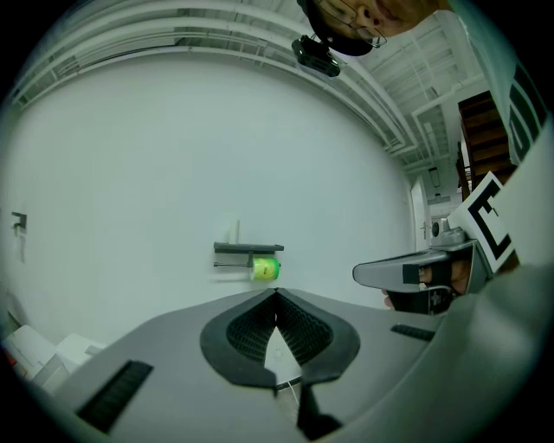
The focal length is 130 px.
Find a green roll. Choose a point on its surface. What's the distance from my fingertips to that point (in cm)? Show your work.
Where the fingertips would meet: at (286, 281), depth ≈ 11.0 cm
Green roll: at (265, 269), depth ≈ 49.4 cm
Ahead = object depth − fingertip depth = 49.4 − 11.0 = 38.4 cm
Right of the fingertips ≈ -5.4 cm
Down from the fingertips ≈ 13.4 cm
Total distance = √(ahead² + right² + down²) = √(38.4² + (-5.4)² + 13.4²) = 41.0 cm
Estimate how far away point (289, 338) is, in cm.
8.1
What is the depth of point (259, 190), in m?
0.64
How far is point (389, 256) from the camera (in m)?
1.23
